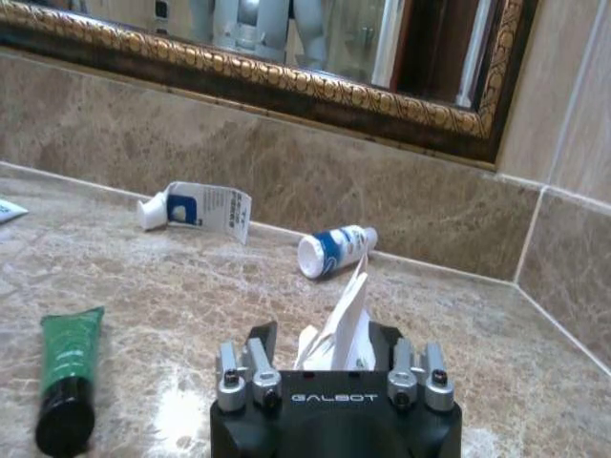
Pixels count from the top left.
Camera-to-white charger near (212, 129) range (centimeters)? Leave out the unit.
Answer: no white charger in this image
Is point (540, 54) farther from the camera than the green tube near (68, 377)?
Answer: yes
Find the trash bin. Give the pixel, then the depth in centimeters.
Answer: not in the image
